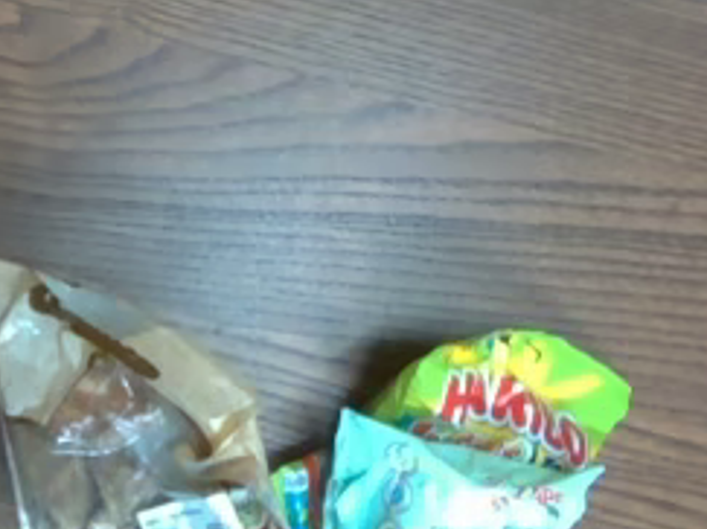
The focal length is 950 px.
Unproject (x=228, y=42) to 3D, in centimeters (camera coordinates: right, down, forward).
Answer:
(-5.8, -10.2, 43.2)

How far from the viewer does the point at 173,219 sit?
424mm

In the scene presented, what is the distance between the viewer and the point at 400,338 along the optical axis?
17.86 inches

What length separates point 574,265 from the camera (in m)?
0.48

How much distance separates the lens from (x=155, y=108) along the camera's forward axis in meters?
0.42

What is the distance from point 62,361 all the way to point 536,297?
0.23 meters

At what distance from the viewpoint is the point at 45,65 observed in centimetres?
40.8

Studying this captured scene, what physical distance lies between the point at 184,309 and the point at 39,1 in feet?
0.51

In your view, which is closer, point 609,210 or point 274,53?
point 274,53

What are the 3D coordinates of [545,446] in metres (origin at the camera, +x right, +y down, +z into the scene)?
(0.078, 0.077, 0.421)

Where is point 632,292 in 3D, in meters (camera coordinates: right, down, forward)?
(0.130, 0.013, 0.487)

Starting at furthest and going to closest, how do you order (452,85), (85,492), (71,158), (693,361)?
(693,361) → (452,85) → (71,158) → (85,492)

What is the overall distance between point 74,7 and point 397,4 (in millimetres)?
151

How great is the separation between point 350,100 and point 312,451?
0.16 metres

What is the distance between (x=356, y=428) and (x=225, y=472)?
0.193ft

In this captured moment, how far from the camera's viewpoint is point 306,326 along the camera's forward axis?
441 mm

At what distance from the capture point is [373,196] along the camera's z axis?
451 mm

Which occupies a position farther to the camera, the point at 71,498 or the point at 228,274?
the point at 228,274

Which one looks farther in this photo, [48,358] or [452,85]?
[452,85]

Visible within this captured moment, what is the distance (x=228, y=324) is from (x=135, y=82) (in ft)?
0.39

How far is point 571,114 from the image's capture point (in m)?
0.48

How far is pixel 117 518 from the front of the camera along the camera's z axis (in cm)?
38.1

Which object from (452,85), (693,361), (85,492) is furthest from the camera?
(693,361)
